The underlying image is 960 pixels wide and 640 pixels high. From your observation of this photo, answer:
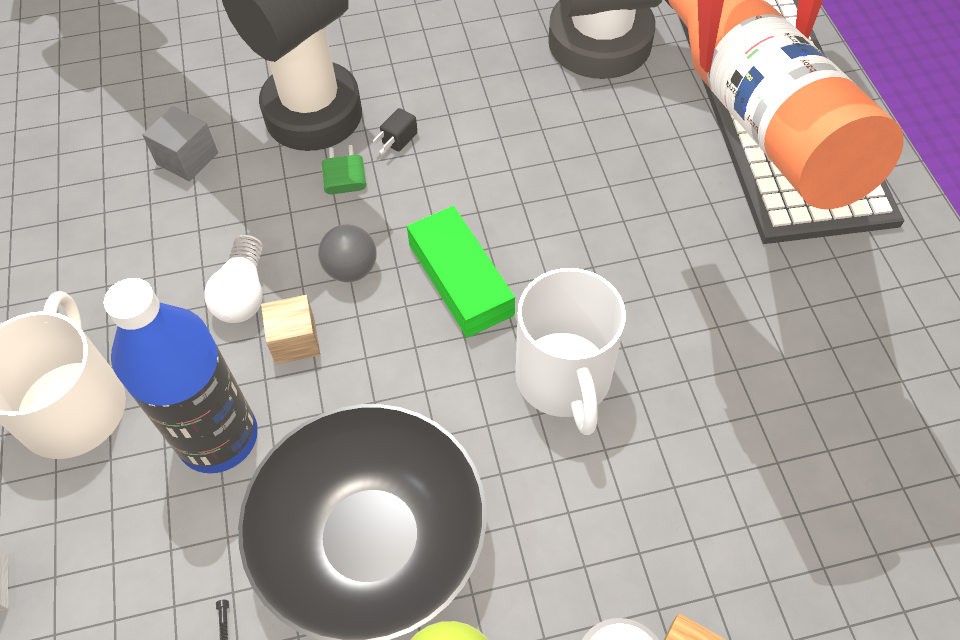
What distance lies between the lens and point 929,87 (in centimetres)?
190.9

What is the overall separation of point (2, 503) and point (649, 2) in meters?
0.724

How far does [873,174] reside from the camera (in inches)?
19.53

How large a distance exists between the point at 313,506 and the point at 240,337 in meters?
0.174

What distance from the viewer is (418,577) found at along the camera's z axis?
665 millimetres

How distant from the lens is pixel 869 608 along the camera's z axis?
25.77 inches

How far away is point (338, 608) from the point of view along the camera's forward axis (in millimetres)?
650

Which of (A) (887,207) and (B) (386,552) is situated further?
(A) (887,207)

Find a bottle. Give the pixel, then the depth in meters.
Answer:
(179,378), 0.594 meters

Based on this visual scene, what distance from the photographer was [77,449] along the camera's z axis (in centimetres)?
71.9

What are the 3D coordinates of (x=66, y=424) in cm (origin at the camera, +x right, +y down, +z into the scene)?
(-31.5, 8.0, 68.7)

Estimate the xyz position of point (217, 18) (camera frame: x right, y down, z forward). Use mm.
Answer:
(-290, -333, 994)

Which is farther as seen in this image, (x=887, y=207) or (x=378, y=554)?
(x=887, y=207)

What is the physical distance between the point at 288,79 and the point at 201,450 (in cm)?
35.9

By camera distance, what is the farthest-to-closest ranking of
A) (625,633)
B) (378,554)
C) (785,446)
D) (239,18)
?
1. (239,18)
2. (785,446)
3. (378,554)
4. (625,633)

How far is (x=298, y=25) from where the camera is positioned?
769 mm

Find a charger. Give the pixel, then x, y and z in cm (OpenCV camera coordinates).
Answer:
(397, 131), at (-8.0, -18.2, 86.9)

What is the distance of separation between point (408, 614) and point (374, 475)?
0.380ft

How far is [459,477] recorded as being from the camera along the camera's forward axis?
26.88 inches
